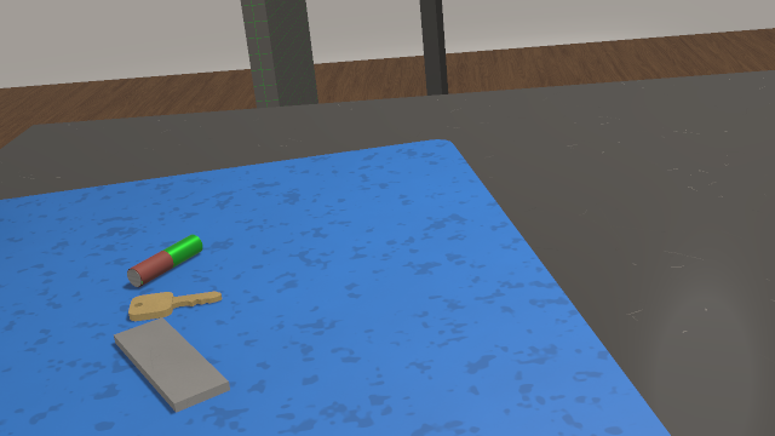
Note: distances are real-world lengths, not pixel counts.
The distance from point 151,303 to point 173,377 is 0.073 metres.
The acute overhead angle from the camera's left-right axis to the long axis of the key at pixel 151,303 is 7 deg.
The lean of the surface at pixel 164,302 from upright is 89 deg.
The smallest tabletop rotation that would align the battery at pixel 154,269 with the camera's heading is 35 deg.
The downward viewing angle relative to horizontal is 23 deg.
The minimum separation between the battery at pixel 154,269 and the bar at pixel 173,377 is 0.043 metres.
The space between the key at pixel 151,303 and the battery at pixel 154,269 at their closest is 0.014 metres.
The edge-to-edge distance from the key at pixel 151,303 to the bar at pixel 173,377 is 0.008 metres.
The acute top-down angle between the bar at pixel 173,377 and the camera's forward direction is 32 deg.
